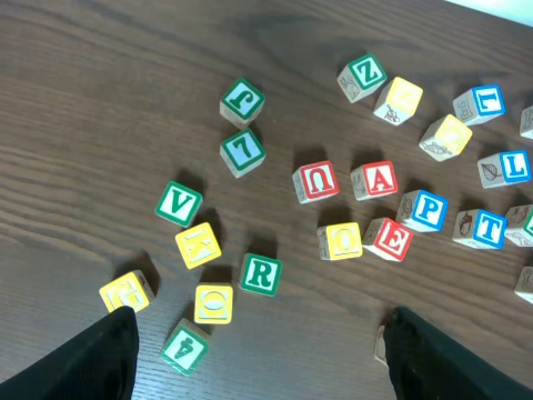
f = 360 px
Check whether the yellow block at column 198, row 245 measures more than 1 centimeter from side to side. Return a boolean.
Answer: true
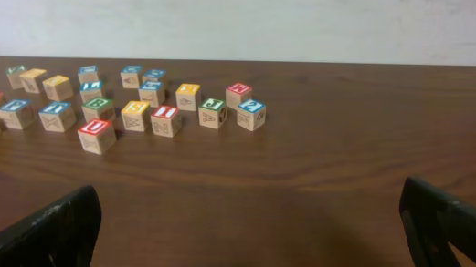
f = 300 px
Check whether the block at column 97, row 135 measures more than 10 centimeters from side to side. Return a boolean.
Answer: false
